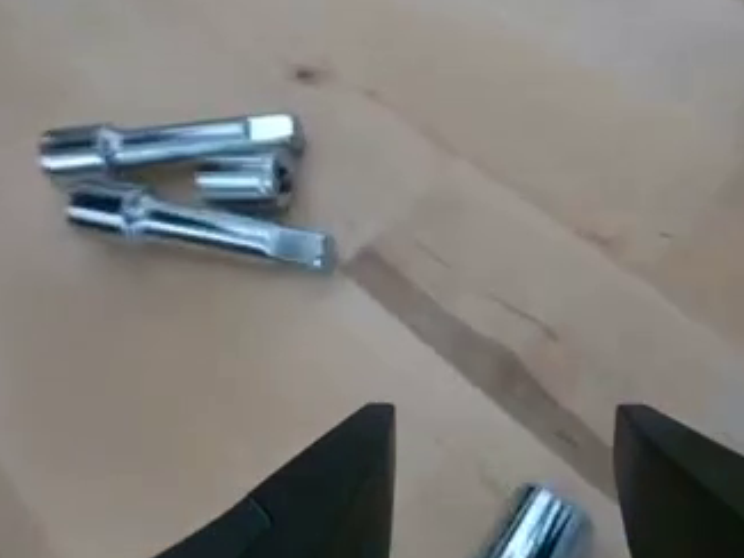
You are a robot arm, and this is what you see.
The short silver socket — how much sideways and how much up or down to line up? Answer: Right: 0.004 metres and down: 0.035 metres.
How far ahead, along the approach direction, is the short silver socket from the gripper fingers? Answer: 0.014 metres.
